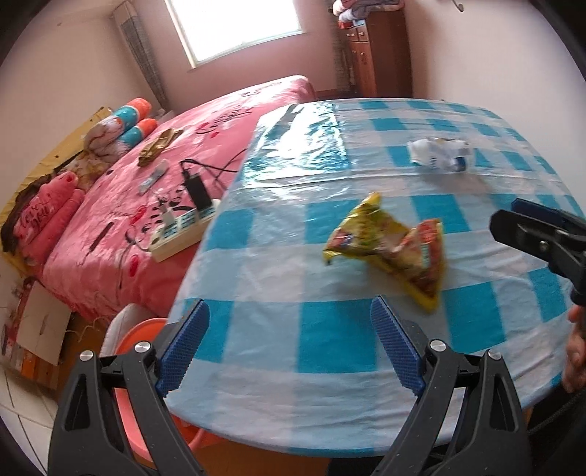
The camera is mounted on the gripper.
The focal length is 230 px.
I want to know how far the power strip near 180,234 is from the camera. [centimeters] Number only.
37.2
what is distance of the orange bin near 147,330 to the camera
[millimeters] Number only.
277
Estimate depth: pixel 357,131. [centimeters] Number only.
32.2
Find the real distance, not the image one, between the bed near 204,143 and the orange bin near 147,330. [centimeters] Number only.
70.7
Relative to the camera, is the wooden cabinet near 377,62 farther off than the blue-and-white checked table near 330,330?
yes
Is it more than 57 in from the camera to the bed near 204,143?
no
